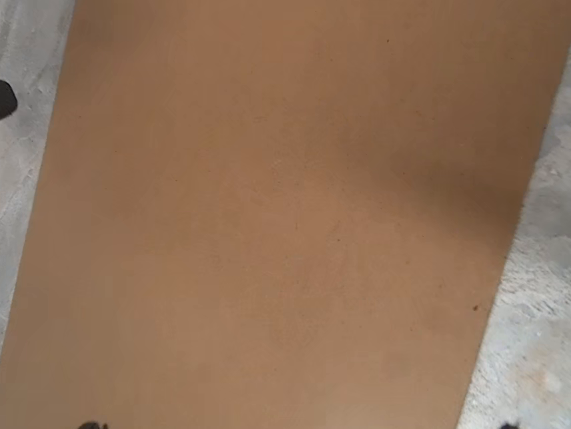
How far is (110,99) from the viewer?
30.3cm

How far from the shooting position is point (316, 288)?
0.213 m

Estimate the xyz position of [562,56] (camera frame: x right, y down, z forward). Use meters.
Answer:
(0.103, -0.055, 0.159)

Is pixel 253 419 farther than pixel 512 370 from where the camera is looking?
Yes

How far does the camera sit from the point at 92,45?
317 mm

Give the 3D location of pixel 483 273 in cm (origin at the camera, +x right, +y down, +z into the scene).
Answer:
(7.7, 2.2, 17.3)

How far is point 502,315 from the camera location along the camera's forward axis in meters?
0.169

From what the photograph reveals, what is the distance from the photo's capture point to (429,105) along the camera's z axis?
18.6 cm

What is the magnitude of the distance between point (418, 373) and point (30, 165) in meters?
0.315

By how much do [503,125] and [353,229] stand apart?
7.5cm

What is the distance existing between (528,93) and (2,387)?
0.398 meters

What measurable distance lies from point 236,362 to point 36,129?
240 millimetres

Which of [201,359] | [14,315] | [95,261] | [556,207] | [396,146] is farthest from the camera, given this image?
[14,315]

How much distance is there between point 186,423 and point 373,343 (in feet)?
0.400

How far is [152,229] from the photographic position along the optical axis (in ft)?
0.904

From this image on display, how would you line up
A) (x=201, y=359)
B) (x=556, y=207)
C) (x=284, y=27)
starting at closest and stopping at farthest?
(x=556, y=207), (x=284, y=27), (x=201, y=359)

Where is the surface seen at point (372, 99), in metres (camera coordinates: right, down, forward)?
(0.040, -0.049, 0.200)

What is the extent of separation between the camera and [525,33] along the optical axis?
0.166m

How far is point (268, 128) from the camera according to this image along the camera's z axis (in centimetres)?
23.2

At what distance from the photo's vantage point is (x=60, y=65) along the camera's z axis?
336 millimetres

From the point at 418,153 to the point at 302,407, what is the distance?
0.401 feet

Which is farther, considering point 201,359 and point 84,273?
point 84,273
